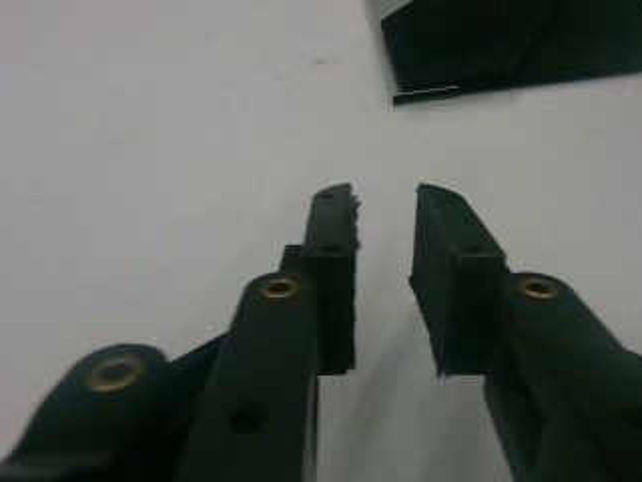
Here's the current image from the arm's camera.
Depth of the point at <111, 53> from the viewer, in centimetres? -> 22.7 cm
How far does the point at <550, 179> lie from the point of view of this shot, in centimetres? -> 15.0 cm
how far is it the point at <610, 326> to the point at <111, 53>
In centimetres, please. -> 24.8 cm
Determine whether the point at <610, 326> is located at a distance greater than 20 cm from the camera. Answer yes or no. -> No
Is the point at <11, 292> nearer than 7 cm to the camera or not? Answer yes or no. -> No
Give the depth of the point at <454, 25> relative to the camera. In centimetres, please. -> 20.0 cm
